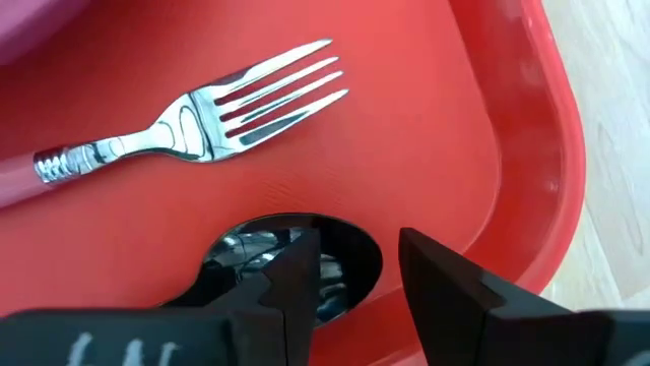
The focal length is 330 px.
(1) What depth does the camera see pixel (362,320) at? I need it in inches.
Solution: 4.9 in
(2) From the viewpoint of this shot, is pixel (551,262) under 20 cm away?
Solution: yes
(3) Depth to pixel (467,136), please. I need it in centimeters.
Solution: 14.0 cm
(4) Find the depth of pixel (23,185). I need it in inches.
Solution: 4.1 in
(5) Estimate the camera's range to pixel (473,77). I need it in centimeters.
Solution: 14.0 cm
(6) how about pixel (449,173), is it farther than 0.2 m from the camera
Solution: no
